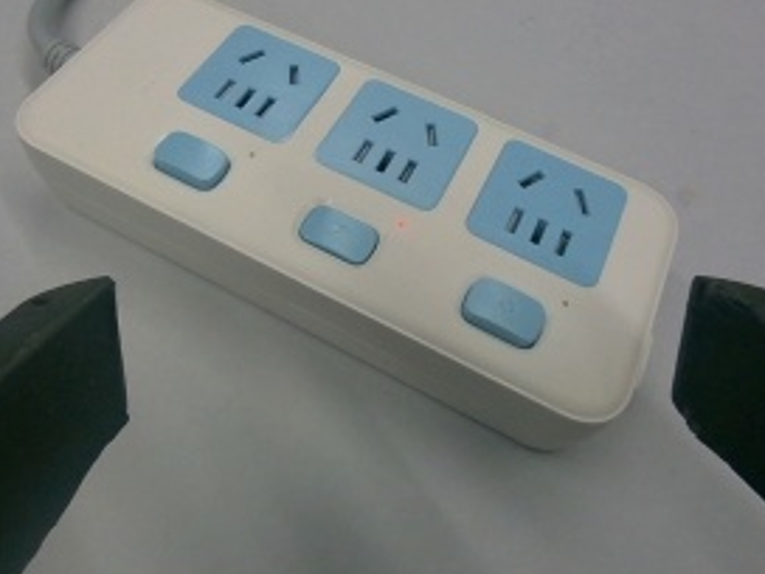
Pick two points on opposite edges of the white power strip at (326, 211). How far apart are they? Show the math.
Real size ~ 7.2 cm
Edge pixels: (274, 311), (395, 80)
Apparent size = sqrt((395 - 274)**2 + (311 - 80)**2) = 261 px
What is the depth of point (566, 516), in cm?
14.5
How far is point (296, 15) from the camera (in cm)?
22.4
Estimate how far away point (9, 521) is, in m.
0.068
